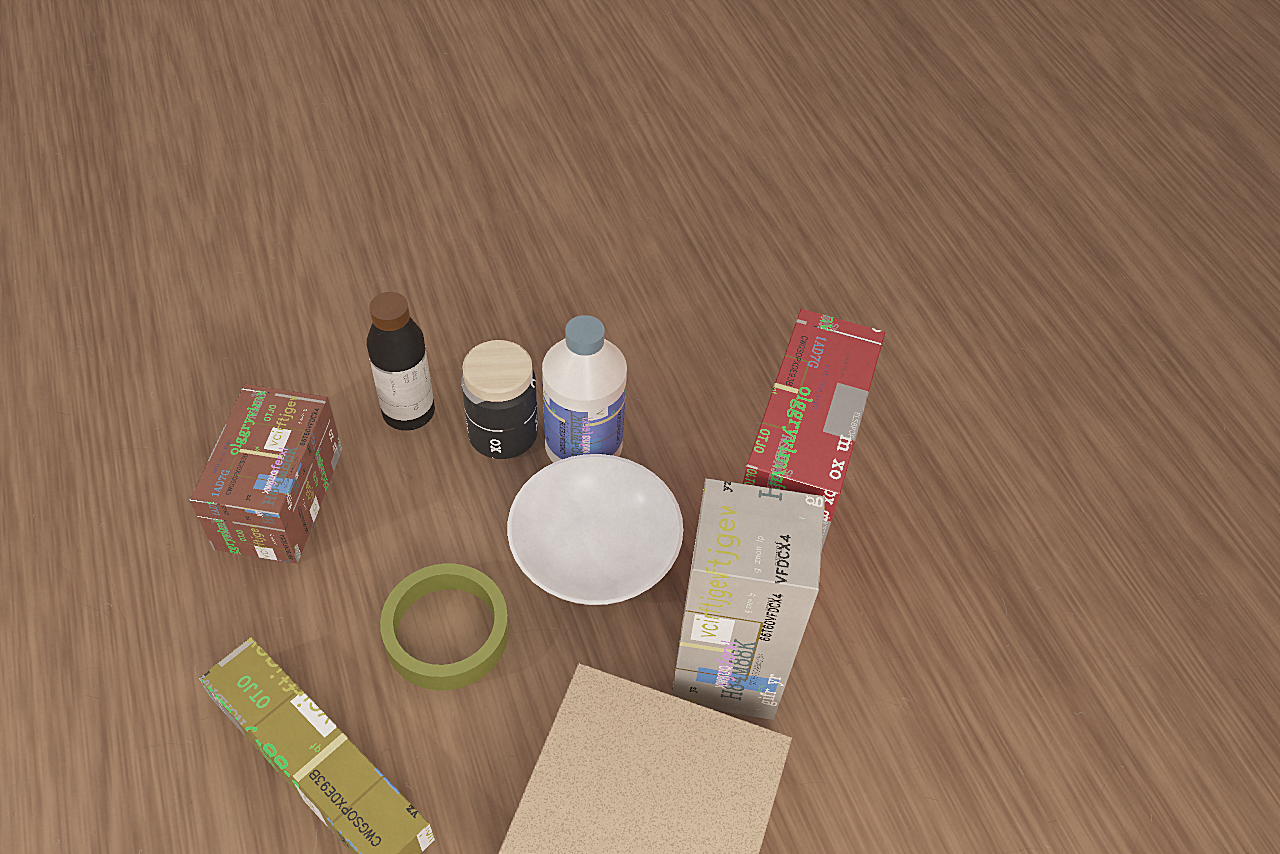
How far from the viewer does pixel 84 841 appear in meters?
0.79

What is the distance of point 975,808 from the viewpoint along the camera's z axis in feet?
2.72

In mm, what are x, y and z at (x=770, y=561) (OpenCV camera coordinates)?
(80, 83, 711)

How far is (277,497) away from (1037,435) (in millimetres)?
649

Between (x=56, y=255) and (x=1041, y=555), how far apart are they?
94.4 centimetres

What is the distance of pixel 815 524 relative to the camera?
728 millimetres

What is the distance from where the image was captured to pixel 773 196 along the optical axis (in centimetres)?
120.5

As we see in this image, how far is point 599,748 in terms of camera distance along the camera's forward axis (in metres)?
0.78

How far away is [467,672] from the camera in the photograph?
0.85m

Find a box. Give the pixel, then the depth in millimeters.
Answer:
(748, 596), 720 millimeters

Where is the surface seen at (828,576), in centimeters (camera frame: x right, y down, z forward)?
(15.3, 12.1, 93.7)

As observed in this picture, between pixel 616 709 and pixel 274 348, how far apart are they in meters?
0.49

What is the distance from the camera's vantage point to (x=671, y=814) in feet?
2.46

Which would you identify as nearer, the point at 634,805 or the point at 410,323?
the point at 634,805

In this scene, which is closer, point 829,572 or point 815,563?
point 815,563

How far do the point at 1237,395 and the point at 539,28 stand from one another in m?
0.85

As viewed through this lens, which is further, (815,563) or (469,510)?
(469,510)

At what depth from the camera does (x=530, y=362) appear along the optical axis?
0.94 metres
